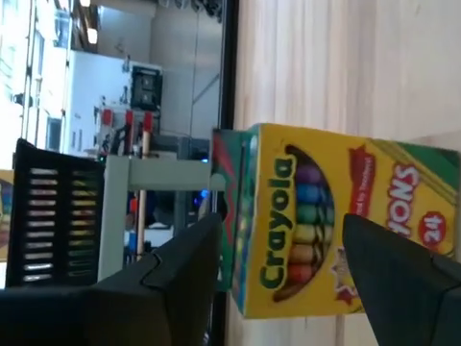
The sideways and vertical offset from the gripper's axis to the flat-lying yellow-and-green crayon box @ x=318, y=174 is 1.4 centimetres right and 1.4 centimetres up.
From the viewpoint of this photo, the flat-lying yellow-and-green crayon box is 12.1 centimetres away.
